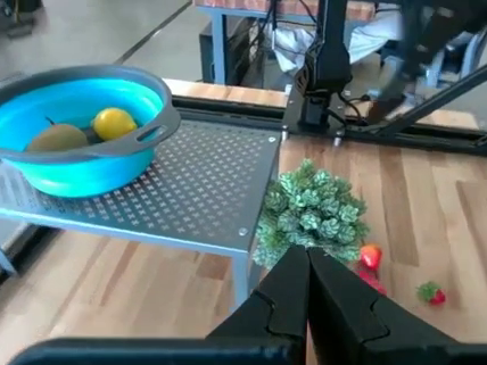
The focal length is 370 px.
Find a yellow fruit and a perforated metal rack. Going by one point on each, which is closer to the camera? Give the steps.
Yellow fruit: pixel (113, 123), depth ≈ 44.0 cm
Perforated metal rack: pixel (189, 207), depth ≈ 39.2 cm
Compare the depths: 39.2 < 44.0
Closer: perforated metal rack
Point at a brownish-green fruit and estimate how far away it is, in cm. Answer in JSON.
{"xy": [62, 138], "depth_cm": 39.3}
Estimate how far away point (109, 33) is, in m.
3.509
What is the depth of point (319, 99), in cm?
71.0
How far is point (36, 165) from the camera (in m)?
0.330
